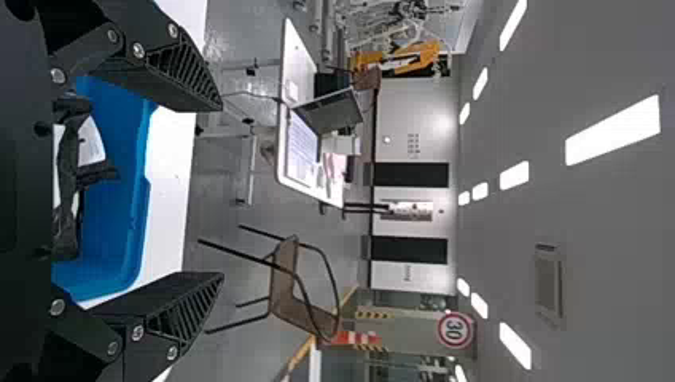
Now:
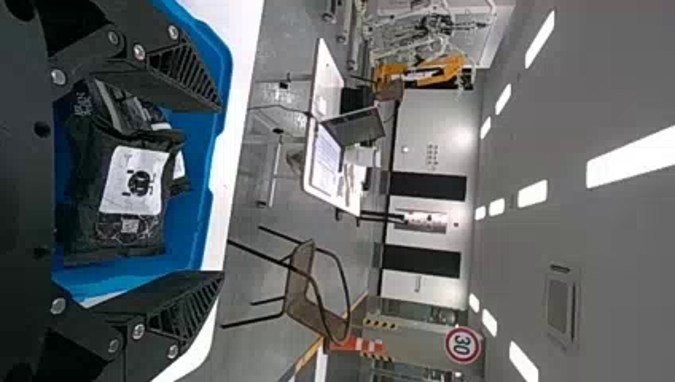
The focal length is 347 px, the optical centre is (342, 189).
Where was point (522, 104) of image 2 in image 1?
[499, 88]
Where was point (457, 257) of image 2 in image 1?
[444, 243]
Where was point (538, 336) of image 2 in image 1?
[528, 315]
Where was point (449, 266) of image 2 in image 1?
[437, 253]
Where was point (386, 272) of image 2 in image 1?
[374, 264]
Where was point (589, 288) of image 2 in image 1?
[575, 265]
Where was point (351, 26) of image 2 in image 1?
[323, 14]
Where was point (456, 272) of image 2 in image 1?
[443, 259]
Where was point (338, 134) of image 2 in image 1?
[312, 121]
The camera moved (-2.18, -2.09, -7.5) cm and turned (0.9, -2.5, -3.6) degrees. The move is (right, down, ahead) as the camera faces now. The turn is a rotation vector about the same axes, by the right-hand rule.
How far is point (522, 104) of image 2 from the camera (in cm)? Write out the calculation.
Match in image 1: (499, 88)
Lens distortion: small
With the camera's turn undone = (499, 88) rotated by (-0.9, 2.5, 3.6) degrees = (523, 102)
Parallax in y = 102 − 104 = -2 px, too small to triangulate
Depth by eye ≈ 604.6 cm
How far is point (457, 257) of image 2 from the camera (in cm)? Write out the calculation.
Match in image 1: (444, 243)
Lens distortion: small
With the camera's turn undone = (444, 243) rotated by (-0.9, 2.5, 3.6) degrees = (457, 256)
Parallax in y = 256 − 257 = -1 px, too small to triangulate
Depth by eye ≈ 867.4 cm
